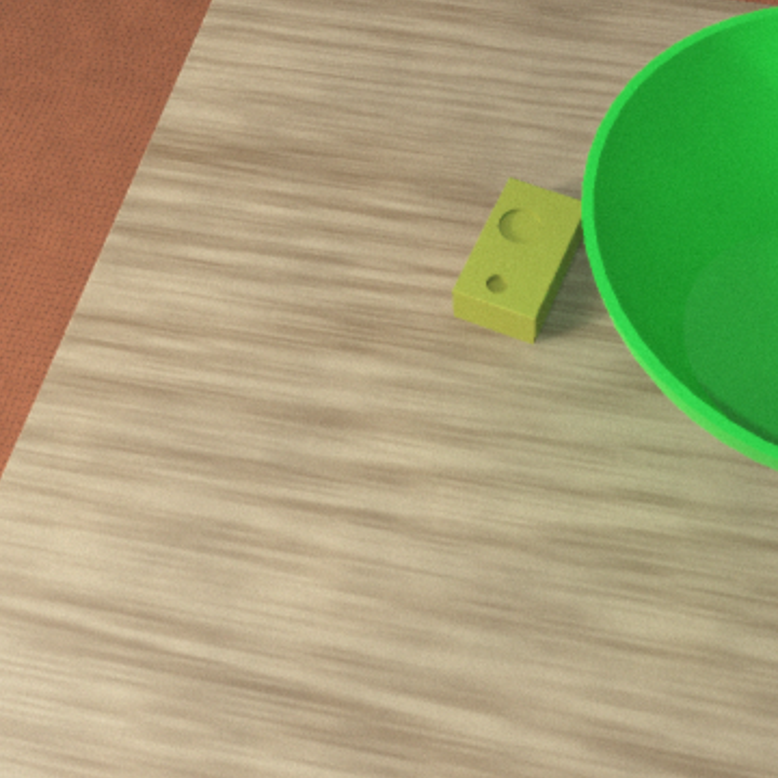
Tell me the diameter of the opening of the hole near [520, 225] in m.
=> 0.019 m
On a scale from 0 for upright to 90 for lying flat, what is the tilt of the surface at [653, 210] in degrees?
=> 29 deg
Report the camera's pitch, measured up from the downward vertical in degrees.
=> 27 deg
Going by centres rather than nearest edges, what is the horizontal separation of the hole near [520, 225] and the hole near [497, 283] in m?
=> 0.032 m
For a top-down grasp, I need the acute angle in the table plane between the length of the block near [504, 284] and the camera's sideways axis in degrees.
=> 65 deg
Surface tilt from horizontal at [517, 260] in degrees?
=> 0 deg
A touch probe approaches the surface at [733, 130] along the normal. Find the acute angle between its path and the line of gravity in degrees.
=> 62 deg
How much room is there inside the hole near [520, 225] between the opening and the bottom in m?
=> 0.003 m
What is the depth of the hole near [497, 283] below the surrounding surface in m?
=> 0.004 m
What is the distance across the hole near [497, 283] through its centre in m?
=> 0.010 m
